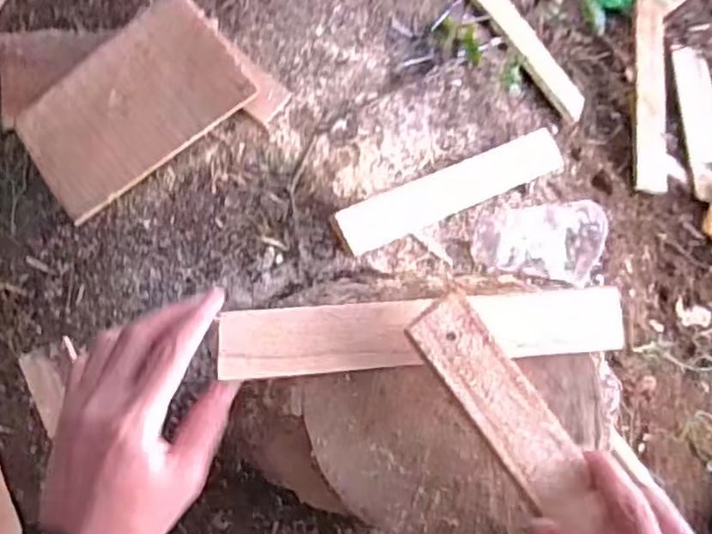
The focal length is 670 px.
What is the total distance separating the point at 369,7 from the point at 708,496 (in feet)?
1.897

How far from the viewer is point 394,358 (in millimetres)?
393

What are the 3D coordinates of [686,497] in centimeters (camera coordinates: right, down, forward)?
(31.2, 22.5, 70.0)

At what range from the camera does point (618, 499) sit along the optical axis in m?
0.373

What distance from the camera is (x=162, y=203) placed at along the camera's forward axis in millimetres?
548

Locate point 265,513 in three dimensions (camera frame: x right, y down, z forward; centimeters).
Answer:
(-7.2, 19.0, 50.7)

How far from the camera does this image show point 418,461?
40.7 cm

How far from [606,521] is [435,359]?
12.8 centimetres

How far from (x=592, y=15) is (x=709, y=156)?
0.222 meters

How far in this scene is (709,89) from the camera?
0.897 metres

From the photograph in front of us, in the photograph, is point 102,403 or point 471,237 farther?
point 471,237

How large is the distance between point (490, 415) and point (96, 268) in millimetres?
339

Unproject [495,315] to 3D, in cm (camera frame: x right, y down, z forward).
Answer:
(8.0, 3.0, 42.1)

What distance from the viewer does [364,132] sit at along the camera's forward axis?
1.935 feet

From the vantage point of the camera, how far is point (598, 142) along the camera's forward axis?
2.617 feet

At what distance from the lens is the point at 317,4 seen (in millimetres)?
610

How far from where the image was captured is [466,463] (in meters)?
0.414

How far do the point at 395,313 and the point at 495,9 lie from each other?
439 millimetres

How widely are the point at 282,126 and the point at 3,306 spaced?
0.927ft
